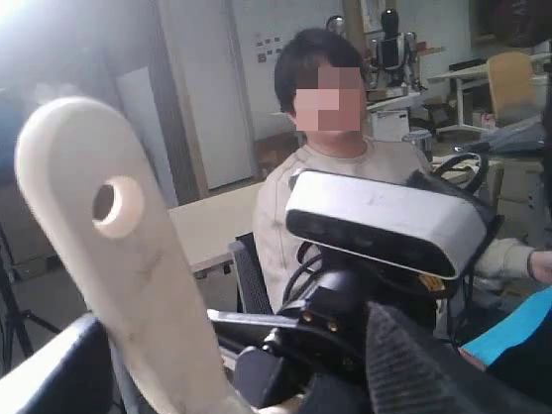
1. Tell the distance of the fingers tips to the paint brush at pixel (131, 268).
33 mm
